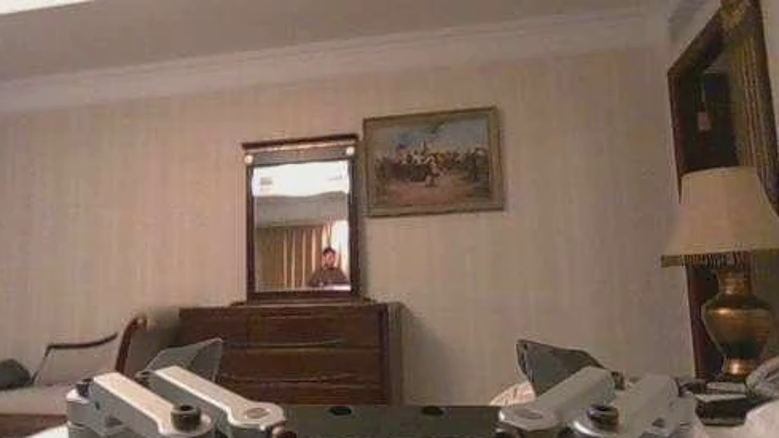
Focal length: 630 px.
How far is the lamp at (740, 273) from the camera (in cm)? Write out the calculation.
Real size ≈ 56.7 cm
Edges: (690, 172), (770, 332)
Apparent size = √((770 − 690)² + (332 − 172)²) = 179 px
Depth = focal length × real size ÷ apparent size = 630 × 56.7 ÷ 179 = 199.6 cm
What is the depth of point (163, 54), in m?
3.870
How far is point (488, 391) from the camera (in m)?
3.329
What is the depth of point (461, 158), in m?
3.537
